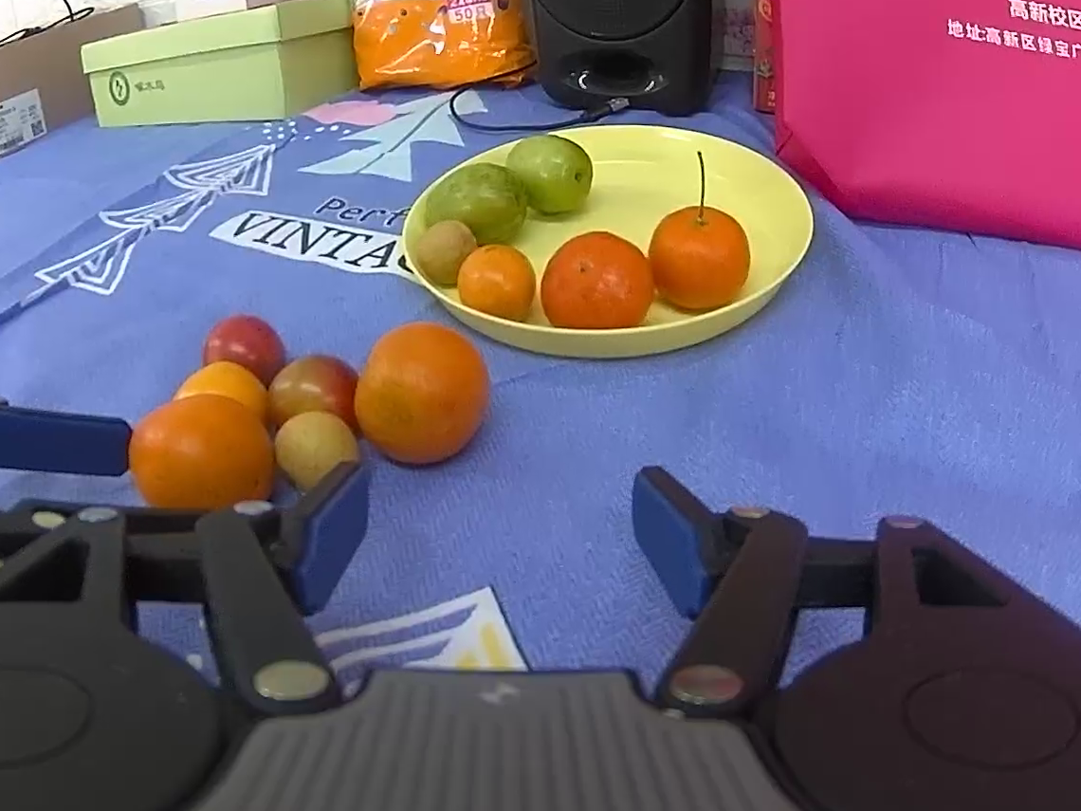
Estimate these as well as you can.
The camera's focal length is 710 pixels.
Operator: Would a gripper moving from the orange near (423, 384) to the red fruit near (244, 341) need to go rightward in the frame?
Robot: no
Operator: Looking from the camera, should the label 'the red fruit near (244, 341) is on the right of the orange near (423, 384)' be rejected?
Robot: yes
